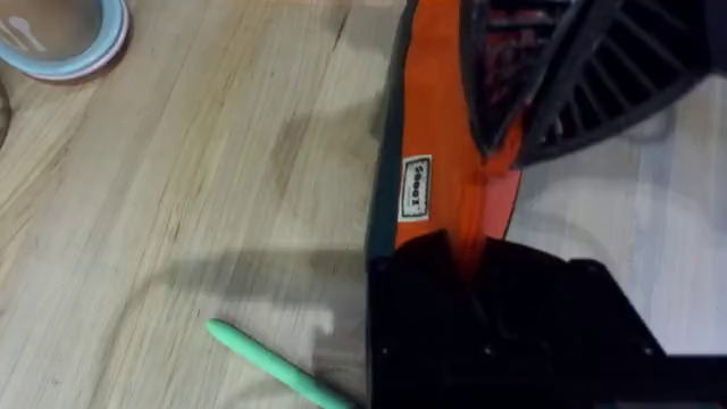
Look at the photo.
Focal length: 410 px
Need depth of the bag at 437,148 from the camera. Report lengths in centimeters. Answer: 19.8 centimeters.
Say which is nearer to the lens: the small white label at 416,188 or pixel 177,52. Answer: The small white label at 416,188.
What is the depth value of pixel 417,170? Report lengths in centimeters. Answer: 20.6 centimeters.
Measure the straight-line distance from the bag at 437,148 to the small white label at 416,188. Report lengths in centimeters. Answer: 2.2 centimeters.
Depth reading at pixel 719,176? Report lengths in centimeters. Answer: 29.2 centimeters.
